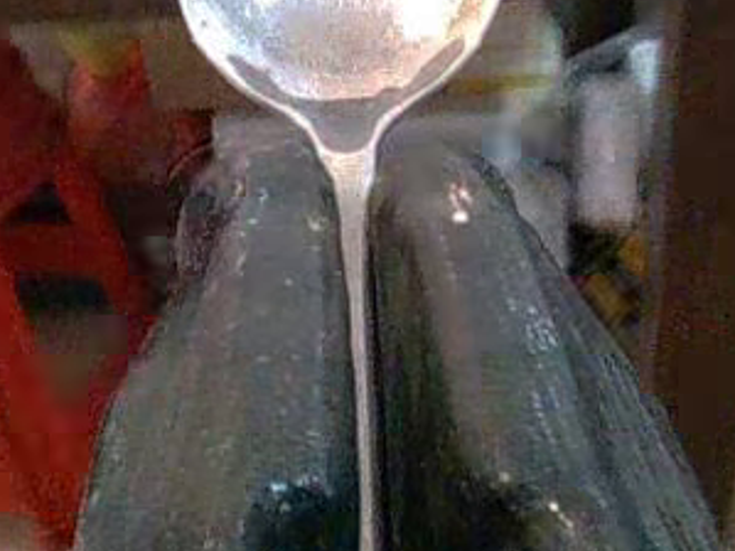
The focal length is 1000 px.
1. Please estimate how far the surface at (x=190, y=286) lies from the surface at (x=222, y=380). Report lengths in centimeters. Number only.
1.2
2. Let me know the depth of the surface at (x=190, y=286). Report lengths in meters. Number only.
0.074
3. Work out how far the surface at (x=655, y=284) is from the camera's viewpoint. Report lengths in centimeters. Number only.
66.9
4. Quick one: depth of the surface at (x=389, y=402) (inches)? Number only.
3.0
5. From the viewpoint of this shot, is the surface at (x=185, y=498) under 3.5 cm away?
No
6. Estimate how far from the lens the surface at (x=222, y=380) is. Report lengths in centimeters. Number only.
6.4
